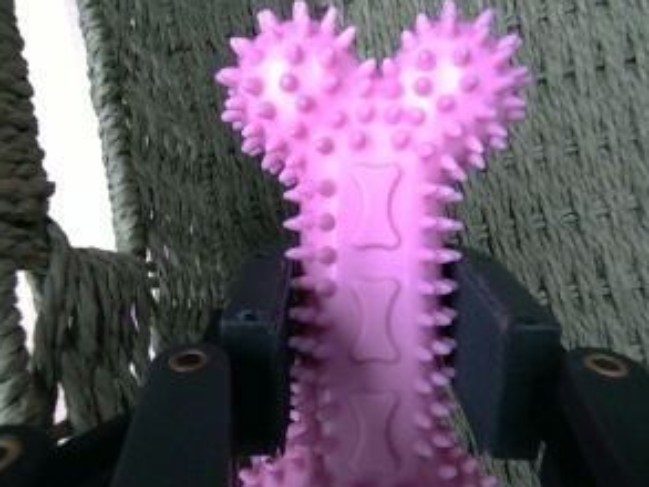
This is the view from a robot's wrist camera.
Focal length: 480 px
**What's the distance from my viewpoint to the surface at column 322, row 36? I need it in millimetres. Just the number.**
72

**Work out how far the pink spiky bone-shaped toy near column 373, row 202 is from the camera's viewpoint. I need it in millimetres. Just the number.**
72

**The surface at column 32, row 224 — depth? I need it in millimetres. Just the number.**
77

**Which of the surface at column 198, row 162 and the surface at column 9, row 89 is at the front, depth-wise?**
surface at column 9, row 89

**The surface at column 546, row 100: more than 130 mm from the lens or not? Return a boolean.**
True

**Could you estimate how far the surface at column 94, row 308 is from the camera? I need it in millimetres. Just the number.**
88

